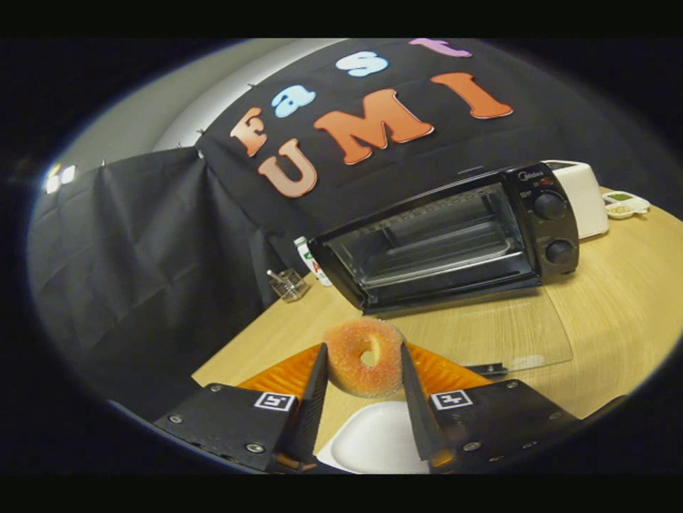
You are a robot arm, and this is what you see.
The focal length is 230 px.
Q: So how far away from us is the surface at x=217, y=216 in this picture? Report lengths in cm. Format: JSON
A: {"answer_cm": 106.9}
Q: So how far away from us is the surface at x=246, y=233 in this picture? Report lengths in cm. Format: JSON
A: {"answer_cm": 115.2}
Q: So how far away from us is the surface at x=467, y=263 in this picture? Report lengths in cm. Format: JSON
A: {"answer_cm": 26.6}
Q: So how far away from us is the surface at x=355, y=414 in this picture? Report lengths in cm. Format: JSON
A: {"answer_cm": 19.6}
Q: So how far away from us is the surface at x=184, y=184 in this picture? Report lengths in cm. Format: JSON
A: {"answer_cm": 96.3}
